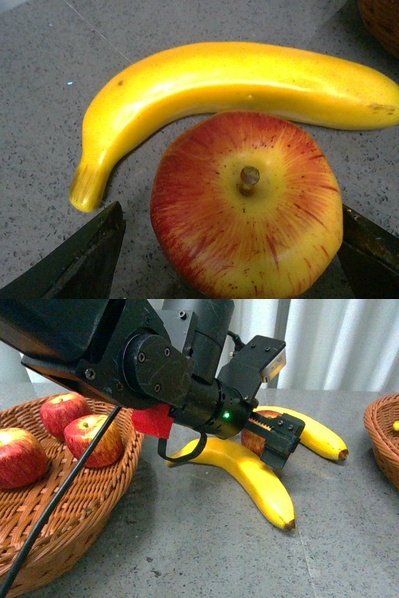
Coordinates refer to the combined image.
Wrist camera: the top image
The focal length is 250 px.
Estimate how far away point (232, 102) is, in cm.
14.2
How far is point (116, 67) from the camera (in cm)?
19.3
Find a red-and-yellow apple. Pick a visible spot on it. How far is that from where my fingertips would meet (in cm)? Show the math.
Where the fingertips would meet: pixel (220, 205), depth ≈ 10.2 cm
Red-and-yellow apple: pixel (249, 212), depth ≈ 7.4 cm
Ahead = object depth - fingertip depth = 7.4 - 10.2 = -2.8 cm
Right of the fingertips ≈ 0.6 cm
Down from the fingertips ≈ -0.4 cm
Total distance = √(ahead² + right² + down²) = √((-2.8)² + 0.6² + (-0.4)²) = 2.9 cm
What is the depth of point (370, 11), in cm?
18.0
